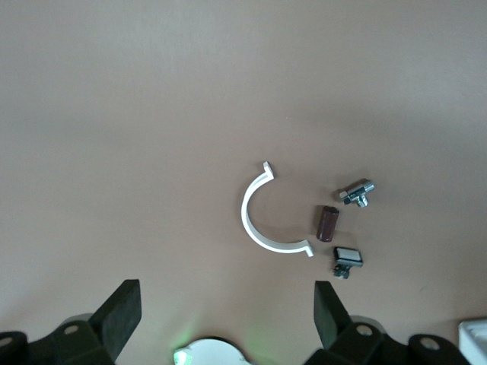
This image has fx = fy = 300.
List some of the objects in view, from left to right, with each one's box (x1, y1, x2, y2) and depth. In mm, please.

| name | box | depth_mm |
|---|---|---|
| white curved plastic part | [241, 161, 314, 257] | 562 |
| dark brown cylinder | [317, 206, 339, 242] | 526 |
| metal pipe fitting | [339, 179, 375, 208] | 513 |

